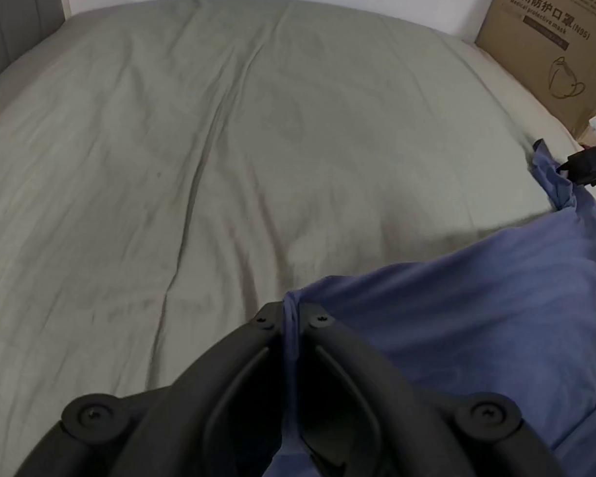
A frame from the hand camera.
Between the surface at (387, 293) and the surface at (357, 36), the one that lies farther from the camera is the surface at (357, 36).
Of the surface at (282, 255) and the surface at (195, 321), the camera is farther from the surface at (282, 255).
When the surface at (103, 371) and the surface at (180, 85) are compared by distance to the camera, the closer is the surface at (103, 371).
